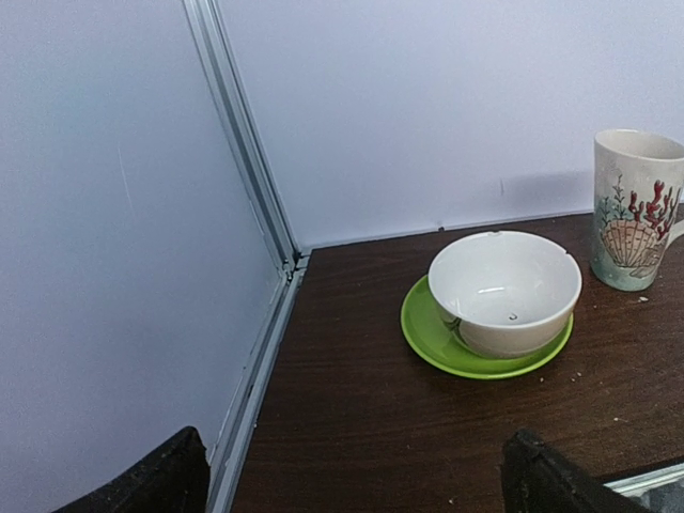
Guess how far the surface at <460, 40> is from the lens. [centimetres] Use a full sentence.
From the viewpoint of this photo, the surface at <460, 40> is 35.4 cm away.
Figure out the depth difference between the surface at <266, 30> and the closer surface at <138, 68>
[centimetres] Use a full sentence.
The surface at <266, 30> is farther from the camera than the surface at <138, 68> by 11.3 cm.
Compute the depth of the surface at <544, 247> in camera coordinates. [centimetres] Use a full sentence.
The camera sees the surface at <544, 247> at a depth of 26.7 cm.
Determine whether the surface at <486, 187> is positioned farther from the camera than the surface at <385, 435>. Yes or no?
Yes.
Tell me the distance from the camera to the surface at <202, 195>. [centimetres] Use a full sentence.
The surface at <202, 195> has a depth from the camera of 35.2 cm.
